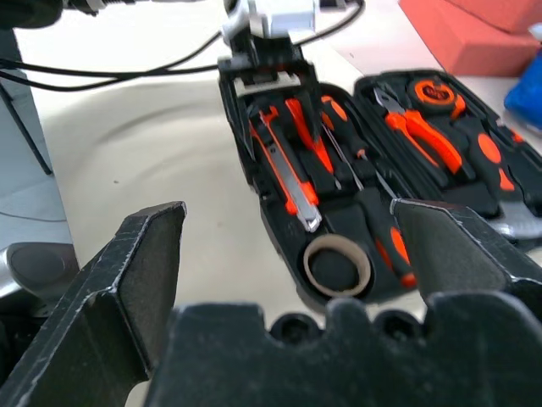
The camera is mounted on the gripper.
The camera sees pixel 257,262 at a depth of 0.260 m.
The range from the camera to pixel 132,227 is 0.073 m.
Pixel 408,166 is more remote from the camera than pixel 281,25 by 0.072 m.
Of the pair pixel 492,290 and pixel 347,266, the one farther out is pixel 347,266.
From where the picture was taken, pixel 252,281 is about 0.250 m away.
Measured in 3D, the distance from pixel 252,281 to pixel 257,262 is 0.017 m.
